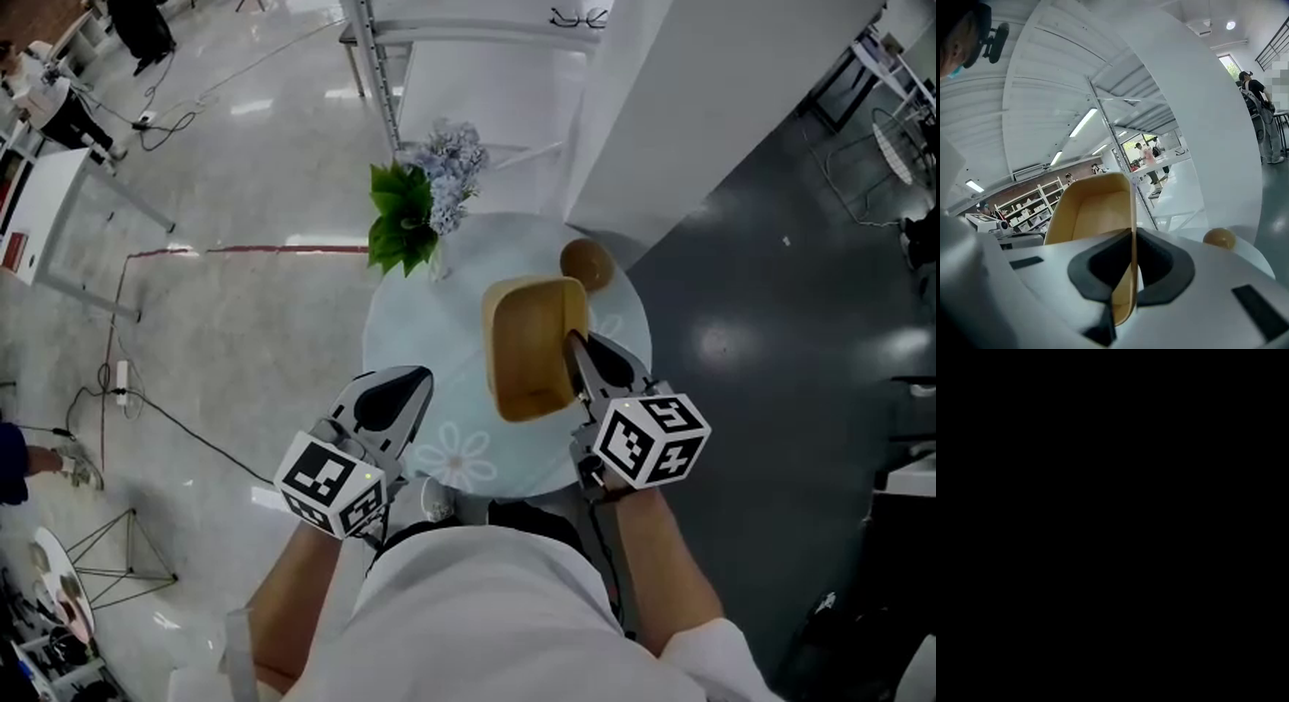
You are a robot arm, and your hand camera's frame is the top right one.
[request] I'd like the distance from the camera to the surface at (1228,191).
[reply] 22.2cm
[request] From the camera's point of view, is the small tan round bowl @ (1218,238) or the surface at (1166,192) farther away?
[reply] the surface at (1166,192)
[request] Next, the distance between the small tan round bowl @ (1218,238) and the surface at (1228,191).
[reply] 18.1cm
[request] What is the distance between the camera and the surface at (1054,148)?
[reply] 372.2cm
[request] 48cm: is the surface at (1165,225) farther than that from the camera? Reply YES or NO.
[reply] YES
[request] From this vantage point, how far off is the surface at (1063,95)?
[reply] 175.5cm
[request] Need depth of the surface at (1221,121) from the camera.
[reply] 18.8cm
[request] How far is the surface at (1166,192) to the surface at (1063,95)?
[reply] 255.4cm
